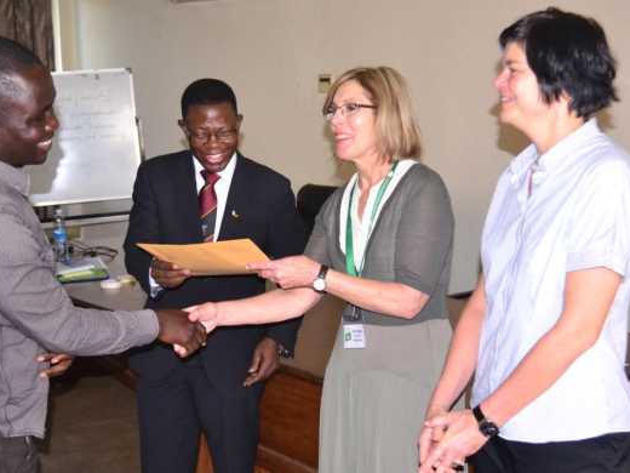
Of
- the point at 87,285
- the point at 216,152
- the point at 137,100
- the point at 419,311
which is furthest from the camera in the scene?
the point at 137,100

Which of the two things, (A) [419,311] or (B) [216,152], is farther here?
(B) [216,152]

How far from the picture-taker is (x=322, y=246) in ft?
7.71

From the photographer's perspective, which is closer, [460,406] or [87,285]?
[460,406]

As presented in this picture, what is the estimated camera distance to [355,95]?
7.42 feet

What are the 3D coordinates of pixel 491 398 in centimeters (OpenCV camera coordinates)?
(35, 32, 161)

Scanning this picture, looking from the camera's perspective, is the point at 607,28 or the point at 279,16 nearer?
the point at 607,28

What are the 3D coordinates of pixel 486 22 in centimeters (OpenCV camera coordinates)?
(98, -122, 463)

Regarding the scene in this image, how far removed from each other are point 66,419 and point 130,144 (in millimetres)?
2385

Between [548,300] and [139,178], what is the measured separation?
147cm

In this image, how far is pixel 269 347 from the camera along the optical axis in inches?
98.7

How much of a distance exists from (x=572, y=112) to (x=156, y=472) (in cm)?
168

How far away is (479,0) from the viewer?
4656 mm

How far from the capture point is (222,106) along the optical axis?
8.27 feet

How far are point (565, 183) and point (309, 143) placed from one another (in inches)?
168

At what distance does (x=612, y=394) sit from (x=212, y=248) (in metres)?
1.05

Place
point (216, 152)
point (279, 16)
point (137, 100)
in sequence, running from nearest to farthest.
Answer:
point (216, 152) → point (279, 16) → point (137, 100)

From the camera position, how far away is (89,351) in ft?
6.32

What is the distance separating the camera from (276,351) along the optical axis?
253 centimetres

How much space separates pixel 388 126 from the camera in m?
2.22

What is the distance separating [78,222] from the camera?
21.8 feet

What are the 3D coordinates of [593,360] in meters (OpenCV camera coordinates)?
(0.53, 0.24, 1.55)

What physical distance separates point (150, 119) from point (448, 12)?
3182 millimetres
